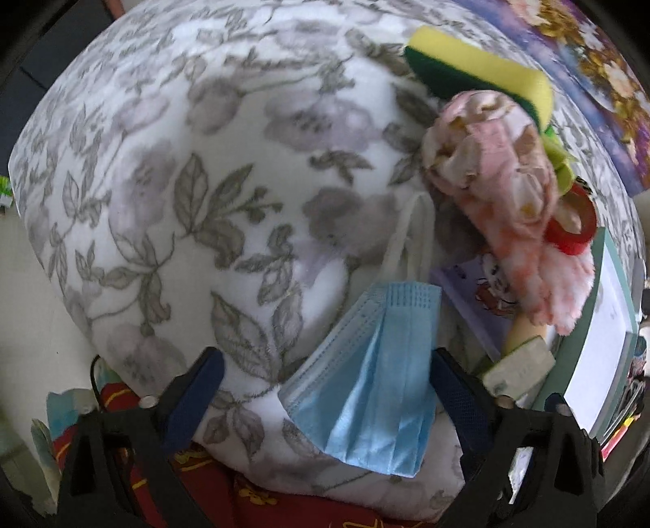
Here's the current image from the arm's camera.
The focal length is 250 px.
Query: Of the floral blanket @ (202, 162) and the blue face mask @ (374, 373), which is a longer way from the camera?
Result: The floral blanket.
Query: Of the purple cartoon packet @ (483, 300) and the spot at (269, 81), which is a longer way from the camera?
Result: The spot at (269, 81).
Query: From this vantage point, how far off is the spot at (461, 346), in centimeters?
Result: About 14.0 centimeters.
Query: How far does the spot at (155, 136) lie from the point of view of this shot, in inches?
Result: About 5.1 inches.
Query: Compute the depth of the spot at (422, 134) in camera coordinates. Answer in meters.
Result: About 0.144 meters.
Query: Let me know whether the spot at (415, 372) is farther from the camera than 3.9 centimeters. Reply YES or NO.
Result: YES.
